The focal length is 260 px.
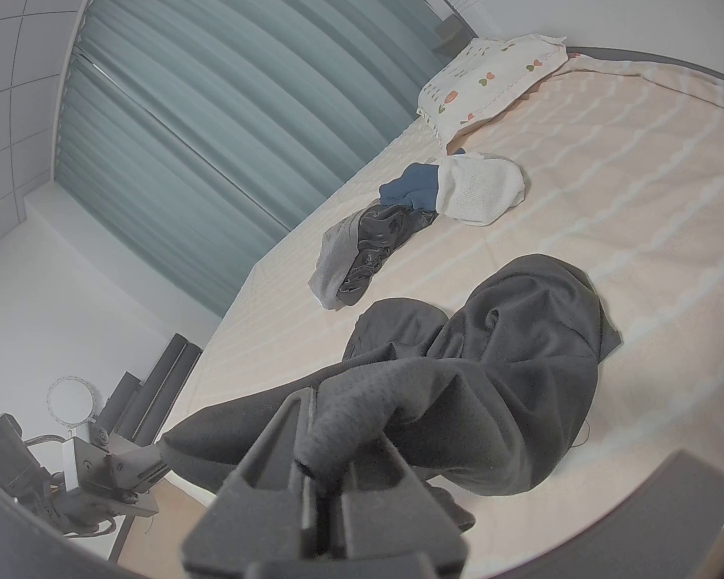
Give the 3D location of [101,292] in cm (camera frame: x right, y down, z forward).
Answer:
(-268.1, 12.3, 186.2)

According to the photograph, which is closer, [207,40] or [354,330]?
[354,330]

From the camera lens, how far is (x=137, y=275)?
2.154 metres

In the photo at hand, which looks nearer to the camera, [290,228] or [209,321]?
[290,228]

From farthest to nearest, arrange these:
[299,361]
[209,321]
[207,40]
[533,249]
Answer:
[209,321] > [207,40] > [299,361] > [533,249]

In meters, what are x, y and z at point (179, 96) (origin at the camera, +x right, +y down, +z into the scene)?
(-1.189, -1.292, 1.159)

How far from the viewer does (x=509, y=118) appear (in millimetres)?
510

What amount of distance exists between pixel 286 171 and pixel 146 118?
47.46 inches

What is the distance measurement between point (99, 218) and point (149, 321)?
52.54 inches

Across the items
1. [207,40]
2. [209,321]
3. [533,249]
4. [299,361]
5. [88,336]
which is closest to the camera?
[533,249]

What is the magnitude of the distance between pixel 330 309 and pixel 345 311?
0.042 meters

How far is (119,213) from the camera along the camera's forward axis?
5.981ft

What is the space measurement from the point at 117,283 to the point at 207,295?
101.3 centimetres

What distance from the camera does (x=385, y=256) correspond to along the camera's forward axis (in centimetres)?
57.2

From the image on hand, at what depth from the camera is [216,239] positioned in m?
2.013

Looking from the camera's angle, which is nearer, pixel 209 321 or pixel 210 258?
pixel 210 258

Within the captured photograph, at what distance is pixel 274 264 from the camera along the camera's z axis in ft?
4.549

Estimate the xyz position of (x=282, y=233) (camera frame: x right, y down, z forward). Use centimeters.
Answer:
(-62.3, -43.9, 194.3)

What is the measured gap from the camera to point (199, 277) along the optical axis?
93.63 inches

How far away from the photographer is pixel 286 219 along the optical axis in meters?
1.853

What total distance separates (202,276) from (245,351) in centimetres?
198.8

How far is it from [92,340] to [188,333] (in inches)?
40.82

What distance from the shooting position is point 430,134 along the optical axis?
32.36 inches
